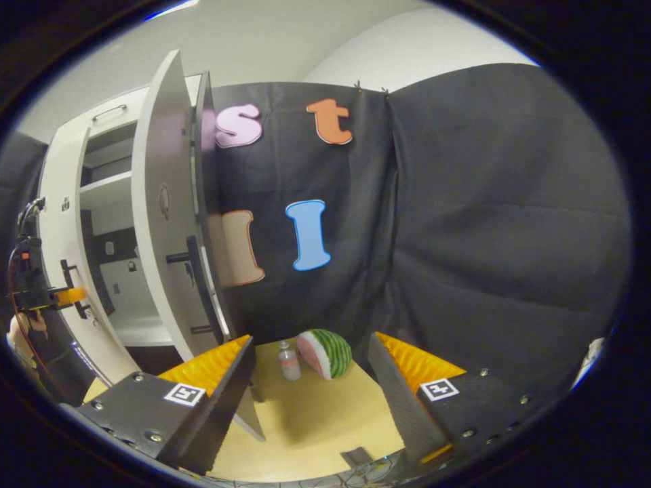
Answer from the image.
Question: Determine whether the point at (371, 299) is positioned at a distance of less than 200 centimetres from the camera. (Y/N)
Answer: Y

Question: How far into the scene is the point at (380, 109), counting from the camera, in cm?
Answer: The camera is 80.9 centimetres from the point at (380, 109).

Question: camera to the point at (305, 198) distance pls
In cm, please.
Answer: Its depth is about 79.8 centimetres.

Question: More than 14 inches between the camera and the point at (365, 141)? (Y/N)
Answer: Y

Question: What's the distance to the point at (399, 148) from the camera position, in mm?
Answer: Estimated at 822 millimetres.

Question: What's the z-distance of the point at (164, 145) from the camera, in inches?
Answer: It's 7.0 inches away.

